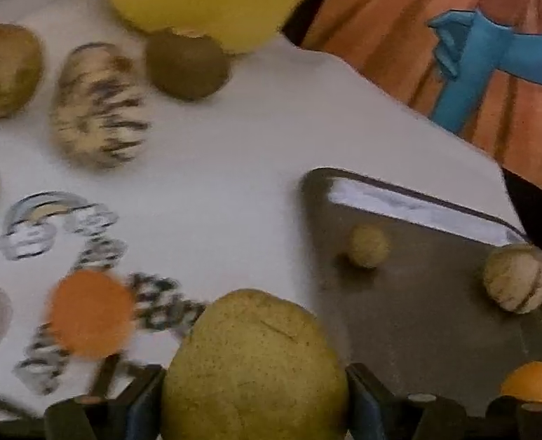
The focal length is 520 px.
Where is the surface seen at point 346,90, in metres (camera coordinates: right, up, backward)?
(0.076, 0.132, -0.515)

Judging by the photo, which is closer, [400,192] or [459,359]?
[459,359]

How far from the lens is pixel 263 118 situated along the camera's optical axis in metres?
0.389

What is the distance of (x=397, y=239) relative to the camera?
13.14 inches

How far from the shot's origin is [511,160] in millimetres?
847

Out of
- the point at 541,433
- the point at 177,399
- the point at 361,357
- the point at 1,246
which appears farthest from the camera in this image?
the point at 361,357

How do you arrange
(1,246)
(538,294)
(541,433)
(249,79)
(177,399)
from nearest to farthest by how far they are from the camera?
(541,433) < (177,399) < (1,246) < (538,294) < (249,79)

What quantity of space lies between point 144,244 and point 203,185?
2.64 inches

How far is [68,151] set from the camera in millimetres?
261

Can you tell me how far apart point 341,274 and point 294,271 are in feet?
0.097

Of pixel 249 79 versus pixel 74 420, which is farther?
pixel 249 79

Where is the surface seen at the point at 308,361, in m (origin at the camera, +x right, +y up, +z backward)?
(0.009, -0.034, -0.122)

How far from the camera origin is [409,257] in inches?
12.77

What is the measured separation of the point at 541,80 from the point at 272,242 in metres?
0.692

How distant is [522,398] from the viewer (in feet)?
0.622

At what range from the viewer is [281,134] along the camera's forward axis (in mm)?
383

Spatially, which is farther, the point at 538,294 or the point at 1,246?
the point at 538,294

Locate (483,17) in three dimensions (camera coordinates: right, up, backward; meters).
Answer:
(0.327, 0.315, -0.711)

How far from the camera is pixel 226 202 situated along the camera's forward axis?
11.49 inches

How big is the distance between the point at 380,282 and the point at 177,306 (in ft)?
0.414

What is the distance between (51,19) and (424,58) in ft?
1.902

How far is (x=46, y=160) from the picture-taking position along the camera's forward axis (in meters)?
0.252

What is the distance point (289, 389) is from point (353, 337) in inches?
5.60
